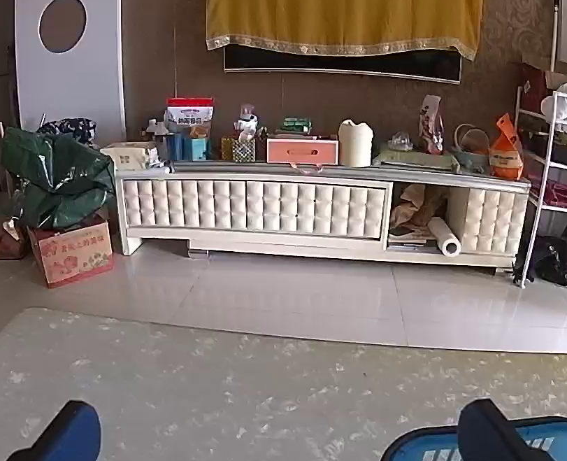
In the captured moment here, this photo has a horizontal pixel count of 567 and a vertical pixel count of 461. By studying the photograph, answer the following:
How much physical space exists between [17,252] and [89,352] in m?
1.552

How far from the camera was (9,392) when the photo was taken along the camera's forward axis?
42.7 centimetres

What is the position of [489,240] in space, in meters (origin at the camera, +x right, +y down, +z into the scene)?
(0.834, 0.023, 1.593)

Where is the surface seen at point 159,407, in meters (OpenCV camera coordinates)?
(-0.139, 0.195, 0.434)

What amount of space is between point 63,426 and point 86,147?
5.443 feet

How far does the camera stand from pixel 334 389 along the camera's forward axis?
46.8 cm

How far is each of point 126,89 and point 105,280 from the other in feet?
3.071

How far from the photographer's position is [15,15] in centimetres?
175.2

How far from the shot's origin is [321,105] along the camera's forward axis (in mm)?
1786

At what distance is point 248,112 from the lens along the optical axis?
1626 millimetres

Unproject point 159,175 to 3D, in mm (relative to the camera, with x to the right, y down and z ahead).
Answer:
(-483, -222, 1617)

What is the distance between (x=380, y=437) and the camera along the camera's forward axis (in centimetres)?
39.6

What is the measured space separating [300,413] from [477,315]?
116.3cm

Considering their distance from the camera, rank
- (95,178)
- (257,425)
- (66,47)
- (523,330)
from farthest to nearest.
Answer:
(66,47) > (95,178) > (523,330) > (257,425)

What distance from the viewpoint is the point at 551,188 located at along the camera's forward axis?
60.08 inches

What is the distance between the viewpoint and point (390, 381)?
48.1 centimetres

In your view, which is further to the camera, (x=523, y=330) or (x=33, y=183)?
(x=33, y=183)

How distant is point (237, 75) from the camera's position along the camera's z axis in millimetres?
1796

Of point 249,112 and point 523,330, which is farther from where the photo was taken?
point 249,112

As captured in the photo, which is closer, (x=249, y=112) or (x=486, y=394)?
(x=486, y=394)

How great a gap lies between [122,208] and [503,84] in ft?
5.642

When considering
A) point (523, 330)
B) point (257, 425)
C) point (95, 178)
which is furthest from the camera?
point (95, 178)

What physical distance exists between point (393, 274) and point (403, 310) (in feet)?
0.838
